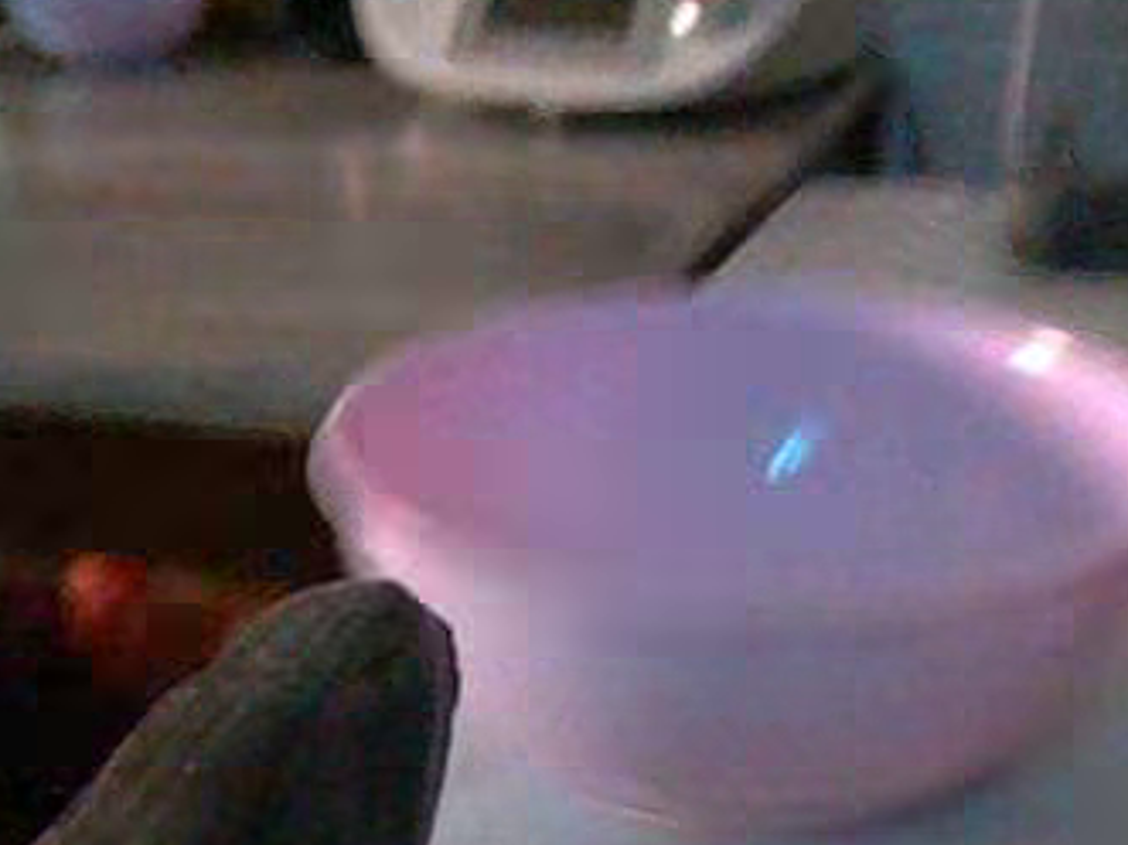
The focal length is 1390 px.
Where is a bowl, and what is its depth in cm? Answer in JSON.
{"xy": [83, 5], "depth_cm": 88.8}
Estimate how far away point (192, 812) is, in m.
0.07
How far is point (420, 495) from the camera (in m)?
0.24
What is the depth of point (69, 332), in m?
0.46
